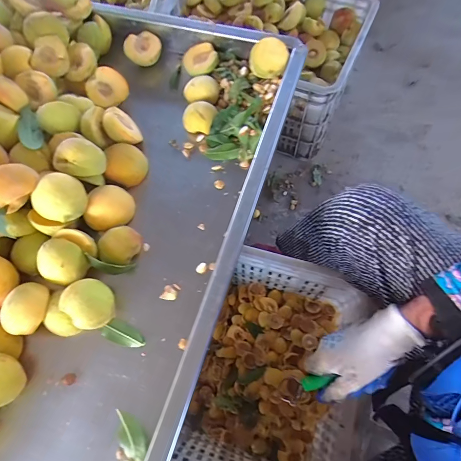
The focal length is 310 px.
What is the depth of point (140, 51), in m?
0.524
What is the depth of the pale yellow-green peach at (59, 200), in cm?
38.6
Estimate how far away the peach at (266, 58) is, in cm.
47.5
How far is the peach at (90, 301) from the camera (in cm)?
36.8
